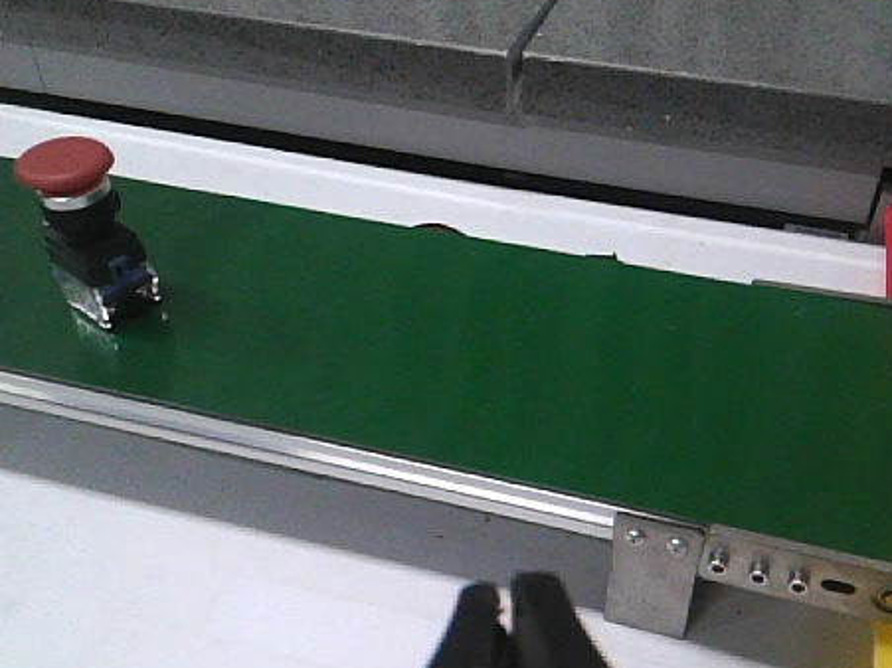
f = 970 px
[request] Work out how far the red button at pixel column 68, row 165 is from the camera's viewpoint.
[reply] About 16 inches
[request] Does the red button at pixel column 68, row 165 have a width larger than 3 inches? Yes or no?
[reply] No
